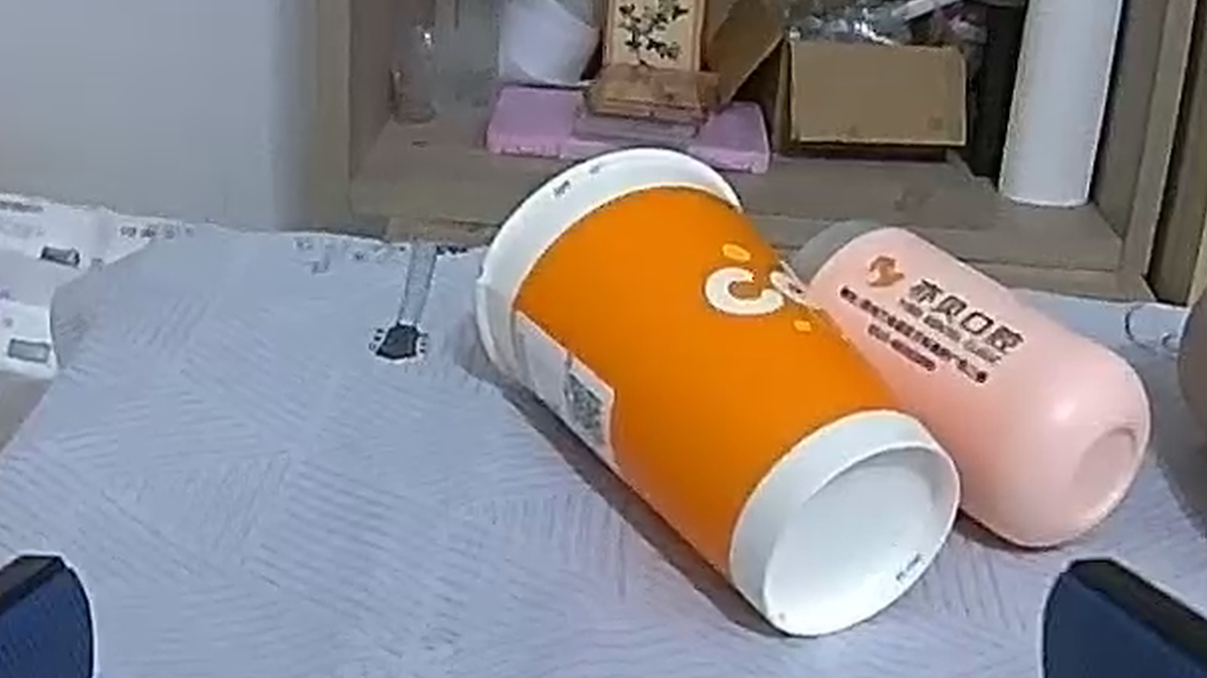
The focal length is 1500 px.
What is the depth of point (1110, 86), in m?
0.880
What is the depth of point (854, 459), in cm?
33.9
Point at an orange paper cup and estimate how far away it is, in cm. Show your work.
Pixel: (637, 302)
Edges: (533, 195), (916, 579)
Size in pixels = √((916 − 533)² + (579 − 195)²) = 542 px
Actual size ≈ 15.3 cm
Distance = focal length × actual size / size in pixels = 1500 × 15.3 / 542 = 42.3 cm
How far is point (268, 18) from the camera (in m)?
1.192
